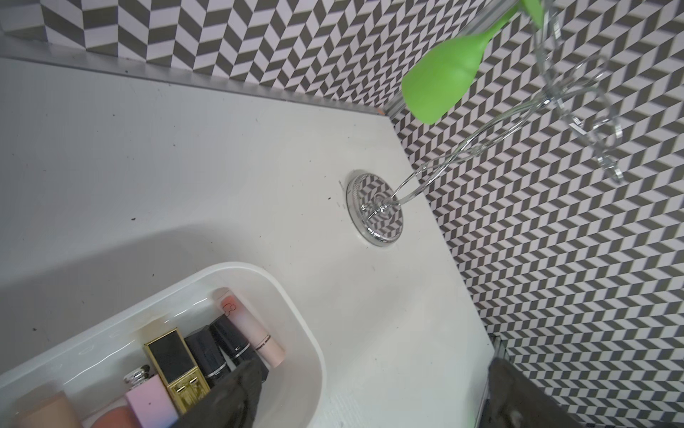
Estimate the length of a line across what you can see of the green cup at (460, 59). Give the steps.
True size ≈ 5.9 cm
Opposite edges: (443, 41), (475, 74)
Size in pixels = √((475 - 443)² + (74 - 41)²) = 46 px
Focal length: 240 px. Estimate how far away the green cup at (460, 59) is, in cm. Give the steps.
Depth = focal length · true size / size in pixels = 240 · 5.9 / 46 = 30.8 cm
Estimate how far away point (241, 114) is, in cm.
36.6
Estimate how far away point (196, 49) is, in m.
0.312
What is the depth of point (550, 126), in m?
0.539
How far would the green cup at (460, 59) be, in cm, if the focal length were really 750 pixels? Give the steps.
Depth = focal length · true size / size in pixels = 750 · 5.9 / 46 = 96.2 cm
